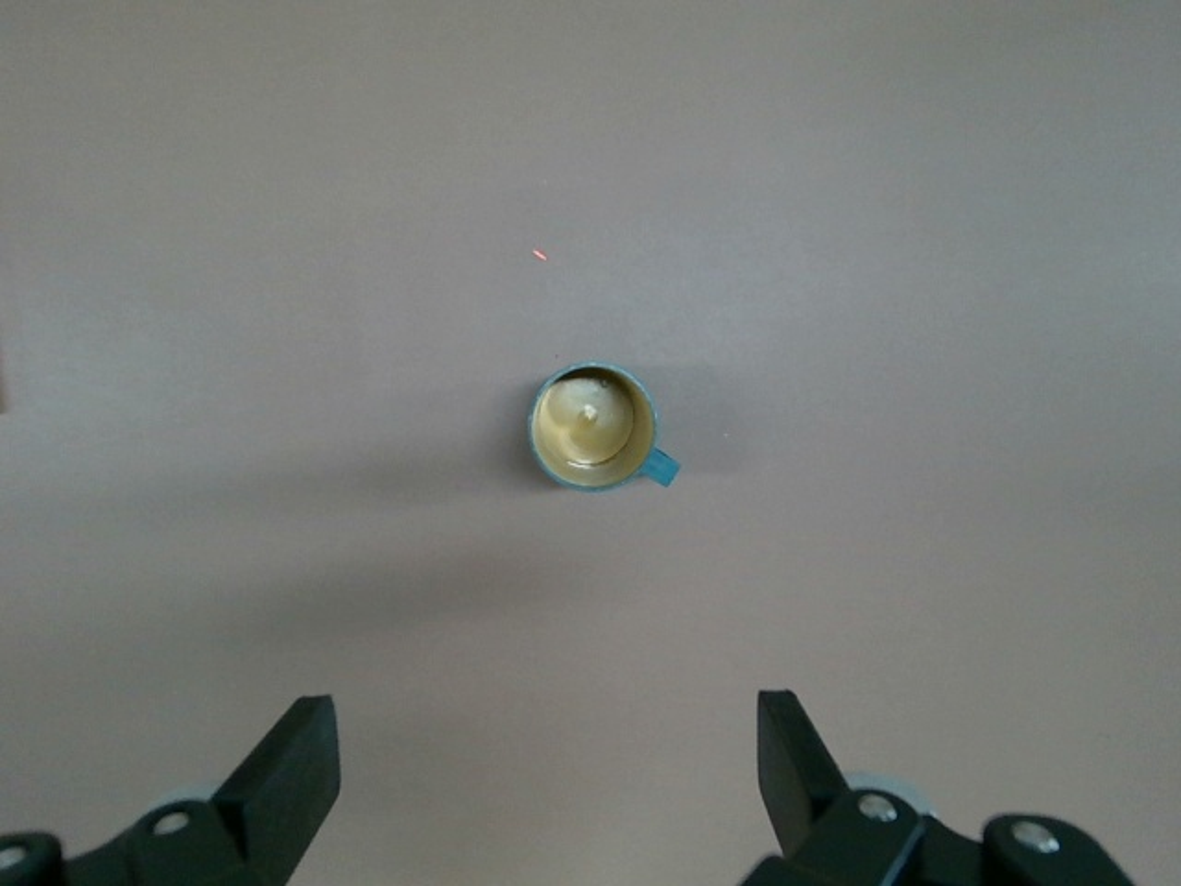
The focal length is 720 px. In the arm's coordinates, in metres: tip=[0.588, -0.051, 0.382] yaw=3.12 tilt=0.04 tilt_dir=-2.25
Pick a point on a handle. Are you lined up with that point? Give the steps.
Handle: at (661, 466)
Going straight down, the gripper lands at: (563, 487)
Error right in the image ≈ 0.073 m
Error up in the image ≈ 0.014 m
Image right, in the arm's axes = (cos(yaw), sin(yaw)) = (cos(3.12), sin(3.12)) = (-1.000, 0.022)
Image up, in the arm's axes = (-sin(yaw), cos(yaw)) = (-0.022, -1.000)
Move = error right × image right + error up × image up = 0.073 × (-1.000, 0.022) + 0.014 × (-0.022, -1.000) = (-0.073, -0.012) m
Target = tip + move = (0.588, -0.051) + (-0.073, -0.012) = (0.515, -0.063) m
Length of the move = √((-0.073)² + (-0.012)²) = 0.074 m
Lined up (within 0.02 m)? 0.074 ≥ 0.02, so no
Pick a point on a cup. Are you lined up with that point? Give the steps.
Cup: at (593, 416)
Going straight down, the gripper lands at: (563, 487)
Error right in the image ≈ 0.023 m
Error up in the image ≈ 0.051 m
Image right, in the arm's axes = (cos(yaw), sin(yaw)) = (cos(3.12), sin(3.12)) = (-1.000, 0.022)
Image up, in the arm's axes = (-sin(yaw), cos(yaw)) = (-0.022, -1.000)
Move = error right × image right + error up × image up = 0.023 × (-1.000, 0.022) + 0.051 × (-0.022, -1.000) = (-0.024, -0.050) m
Target = tip + move = (0.588, -0.051) + (-0.024, -0.050) = (0.564, -0.101) m
Length of the move = √((-0.024)² + (-0.050)²) = 0.055 m
Lined up (within 0.02 m)? 0.055 ≥ 0.02, so no
